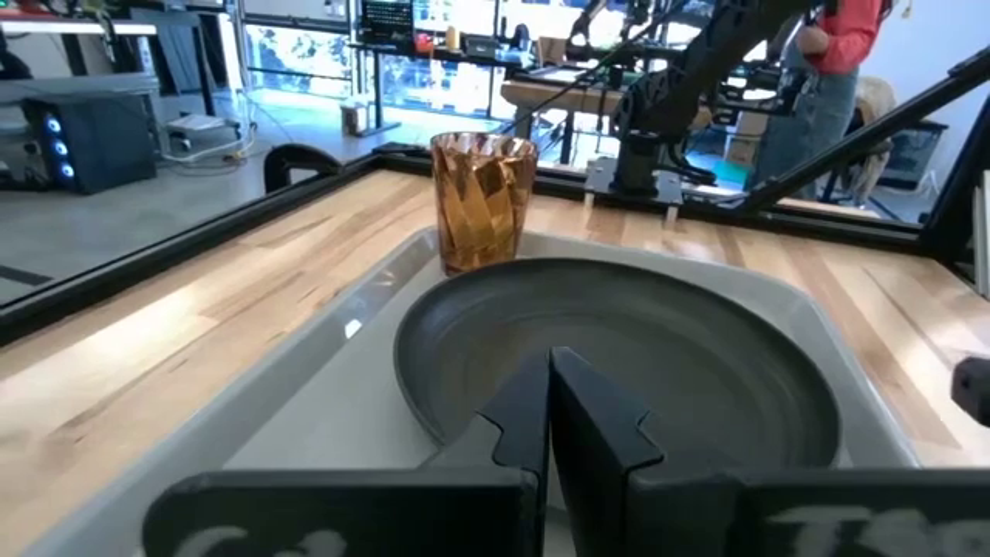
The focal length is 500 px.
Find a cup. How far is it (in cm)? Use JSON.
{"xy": [481, 197], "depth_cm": 41.8}
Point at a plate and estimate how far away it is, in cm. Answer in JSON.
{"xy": [650, 348], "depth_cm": 34.9}
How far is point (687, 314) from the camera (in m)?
0.366
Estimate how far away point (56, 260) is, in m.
2.180
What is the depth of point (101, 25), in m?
2.987
